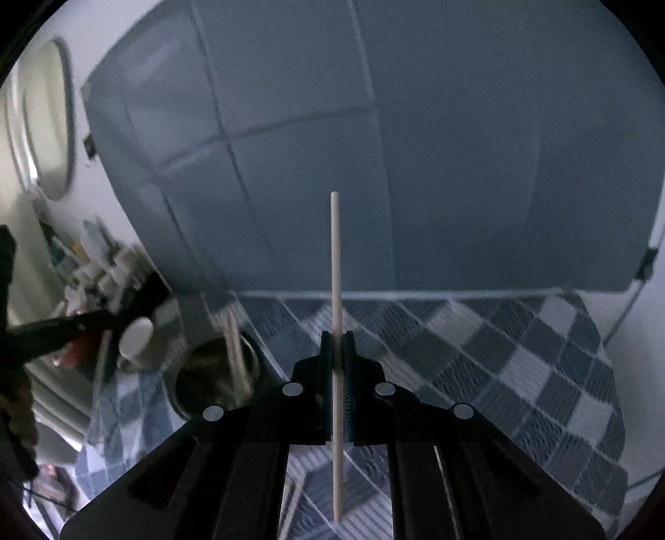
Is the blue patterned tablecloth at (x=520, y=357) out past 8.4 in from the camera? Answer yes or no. Yes.
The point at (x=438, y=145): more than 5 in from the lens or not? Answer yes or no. Yes.
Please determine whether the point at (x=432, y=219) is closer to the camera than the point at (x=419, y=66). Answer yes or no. No.
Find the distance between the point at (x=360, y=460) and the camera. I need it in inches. ~10.0 in.
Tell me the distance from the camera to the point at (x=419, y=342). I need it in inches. ~14.5 in.
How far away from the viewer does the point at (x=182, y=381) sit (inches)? ~8.1 in.
